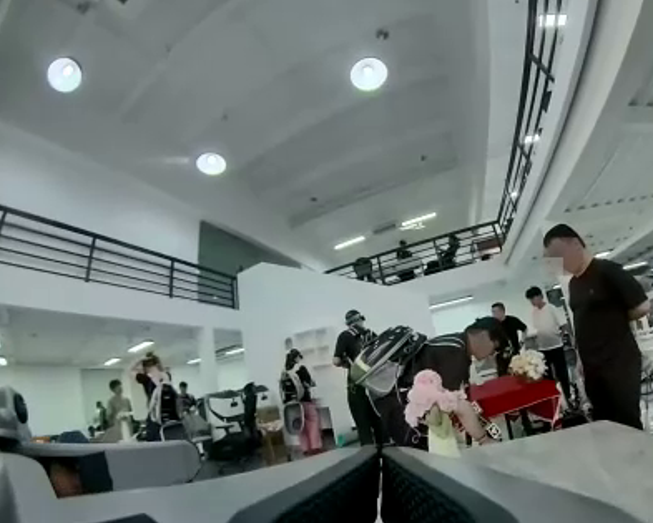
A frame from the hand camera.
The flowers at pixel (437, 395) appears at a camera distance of 0.43 metres.
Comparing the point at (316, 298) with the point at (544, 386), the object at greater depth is the point at (316, 298).
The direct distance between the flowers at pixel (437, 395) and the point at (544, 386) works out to 1.52 metres.
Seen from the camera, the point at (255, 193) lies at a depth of 7.38 metres.
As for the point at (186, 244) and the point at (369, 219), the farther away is the point at (369, 219).
